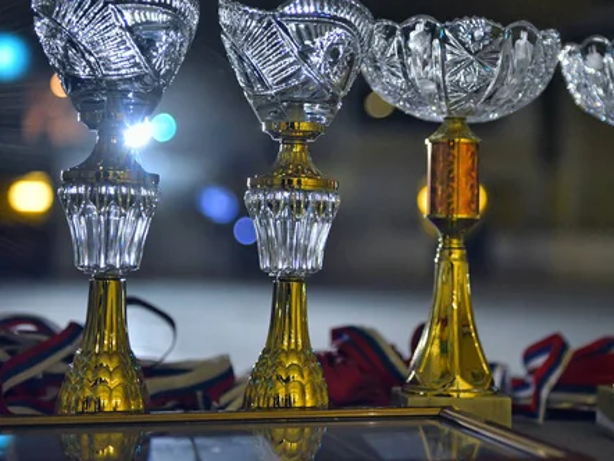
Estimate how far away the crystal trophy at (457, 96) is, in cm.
196.8
